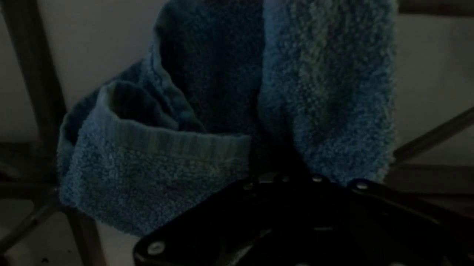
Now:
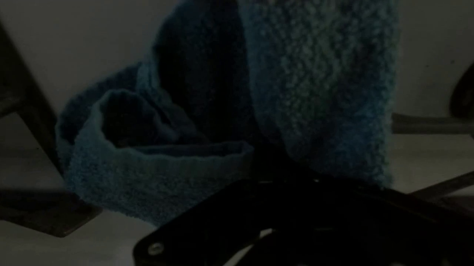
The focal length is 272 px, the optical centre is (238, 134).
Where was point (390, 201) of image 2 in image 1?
on the gripper
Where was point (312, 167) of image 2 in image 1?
moved
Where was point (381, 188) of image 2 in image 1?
on the gripper
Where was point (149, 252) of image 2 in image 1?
on the gripper
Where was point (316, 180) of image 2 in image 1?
on the gripper
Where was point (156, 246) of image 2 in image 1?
on the gripper
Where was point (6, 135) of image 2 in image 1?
out of view
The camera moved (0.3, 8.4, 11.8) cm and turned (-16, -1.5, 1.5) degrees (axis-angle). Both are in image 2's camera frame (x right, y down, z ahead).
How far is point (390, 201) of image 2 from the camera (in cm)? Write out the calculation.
Same point in image 1: it moves with the camera, so can't triangulate
Depth by eye ≈ 10.9 cm
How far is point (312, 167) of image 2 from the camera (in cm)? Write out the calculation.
Same point in image 1: it moved, so can't triangulate
Depth by eye ≈ 12.5 cm
